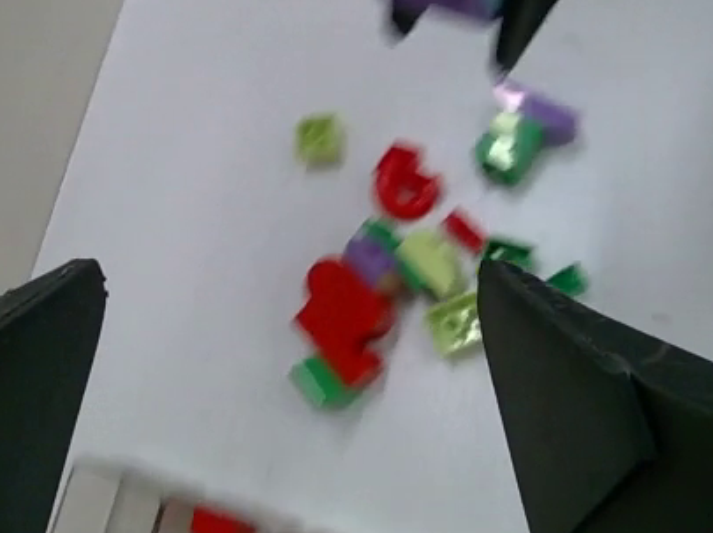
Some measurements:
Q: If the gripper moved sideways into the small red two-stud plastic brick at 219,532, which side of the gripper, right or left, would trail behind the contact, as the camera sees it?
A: right
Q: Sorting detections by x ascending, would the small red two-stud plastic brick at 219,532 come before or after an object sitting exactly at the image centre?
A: before
